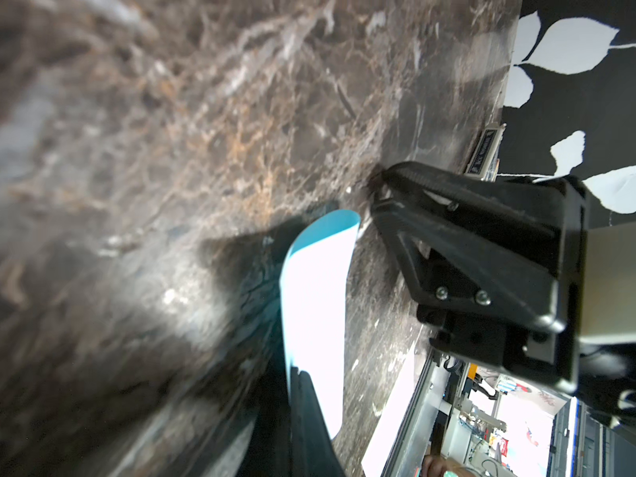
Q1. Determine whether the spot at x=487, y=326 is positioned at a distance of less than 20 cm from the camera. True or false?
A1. True

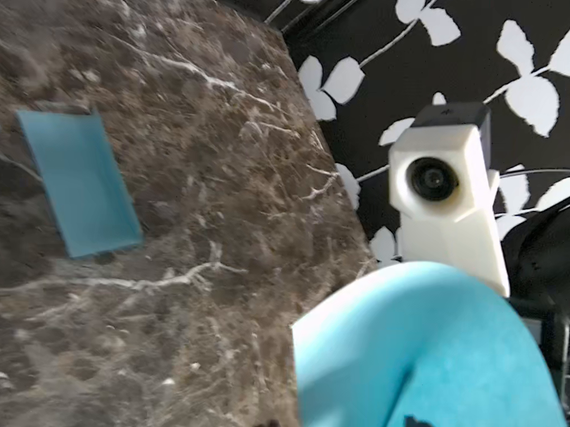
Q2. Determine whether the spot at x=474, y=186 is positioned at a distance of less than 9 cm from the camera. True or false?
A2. False

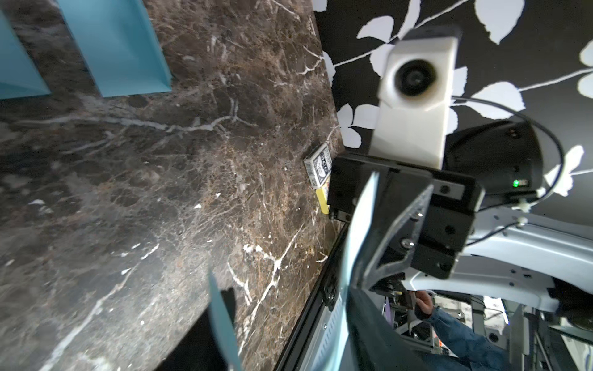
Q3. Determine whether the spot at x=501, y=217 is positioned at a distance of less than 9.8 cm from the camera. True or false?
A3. False

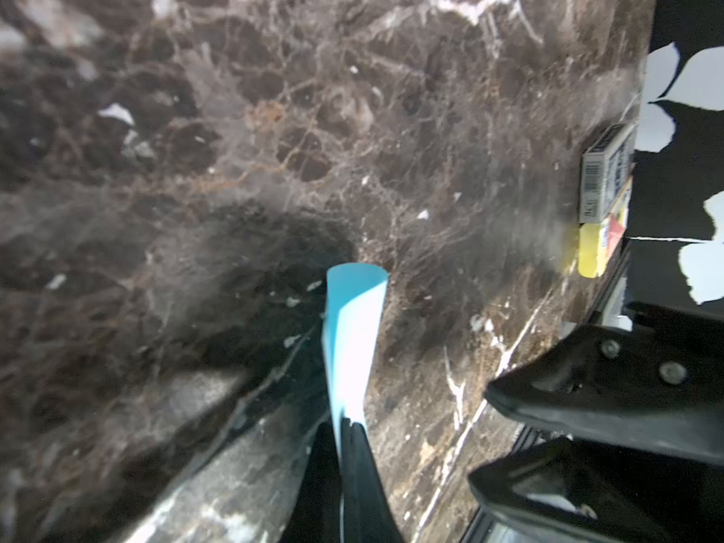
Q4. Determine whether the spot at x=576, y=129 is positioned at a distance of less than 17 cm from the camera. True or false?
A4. False

